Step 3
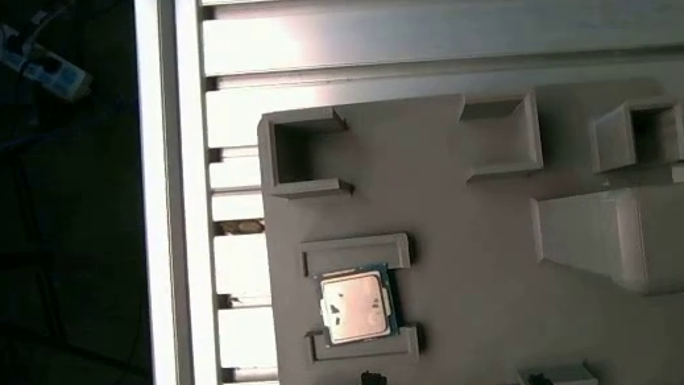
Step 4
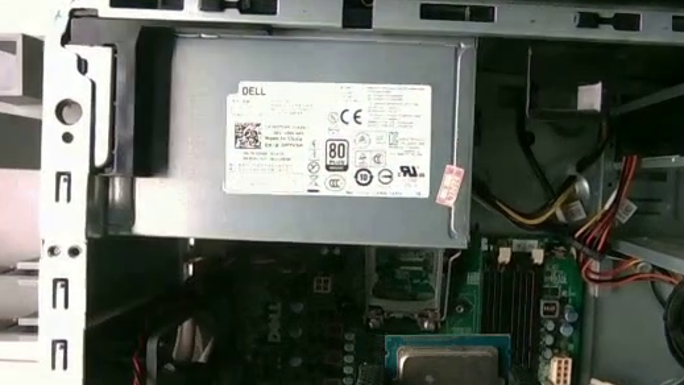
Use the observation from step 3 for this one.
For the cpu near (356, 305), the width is 0.036 m.
